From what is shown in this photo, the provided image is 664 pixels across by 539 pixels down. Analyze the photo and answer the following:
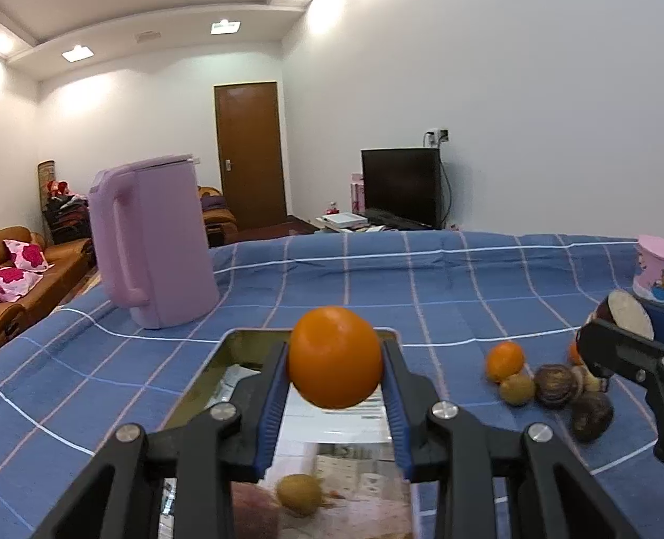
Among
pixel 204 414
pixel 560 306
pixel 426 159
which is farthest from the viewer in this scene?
pixel 426 159

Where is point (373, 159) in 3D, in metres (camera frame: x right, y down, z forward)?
(0.276, -0.733, 2.047)

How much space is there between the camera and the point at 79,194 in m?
3.18

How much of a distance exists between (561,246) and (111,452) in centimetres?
55.9

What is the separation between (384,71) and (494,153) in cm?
111.0

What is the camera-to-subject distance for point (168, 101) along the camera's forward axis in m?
3.41

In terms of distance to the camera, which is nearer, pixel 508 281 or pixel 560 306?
pixel 560 306

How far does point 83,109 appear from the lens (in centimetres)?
290.5

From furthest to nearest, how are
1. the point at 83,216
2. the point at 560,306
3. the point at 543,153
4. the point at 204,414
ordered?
1. the point at 83,216
2. the point at 543,153
3. the point at 560,306
4. the point at 204,414

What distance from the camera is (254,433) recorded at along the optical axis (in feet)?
0.23

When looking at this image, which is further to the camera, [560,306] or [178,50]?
[178,50]

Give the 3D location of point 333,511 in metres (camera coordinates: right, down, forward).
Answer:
(0.000, 0.141, 0.150)

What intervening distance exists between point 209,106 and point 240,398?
4.49 m

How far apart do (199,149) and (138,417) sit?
13.954 feet

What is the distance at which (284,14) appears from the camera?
291.7cm

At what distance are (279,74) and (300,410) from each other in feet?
15.49

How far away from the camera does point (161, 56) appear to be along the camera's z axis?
10.379ft

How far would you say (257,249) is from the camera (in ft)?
1.63

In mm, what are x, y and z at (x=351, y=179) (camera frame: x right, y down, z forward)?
(166, -787, 2756)

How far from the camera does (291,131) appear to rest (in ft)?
13.07

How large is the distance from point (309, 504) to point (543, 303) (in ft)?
1.23

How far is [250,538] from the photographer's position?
10.6 centimetres

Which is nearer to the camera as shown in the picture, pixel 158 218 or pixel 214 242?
pixel 158 218
